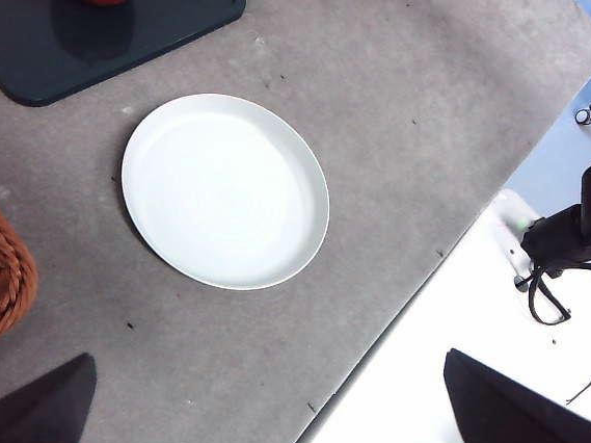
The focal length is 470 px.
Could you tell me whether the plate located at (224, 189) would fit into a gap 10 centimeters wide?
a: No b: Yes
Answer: a
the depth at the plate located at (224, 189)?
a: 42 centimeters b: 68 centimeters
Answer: a
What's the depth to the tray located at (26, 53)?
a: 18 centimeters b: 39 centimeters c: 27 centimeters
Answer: b
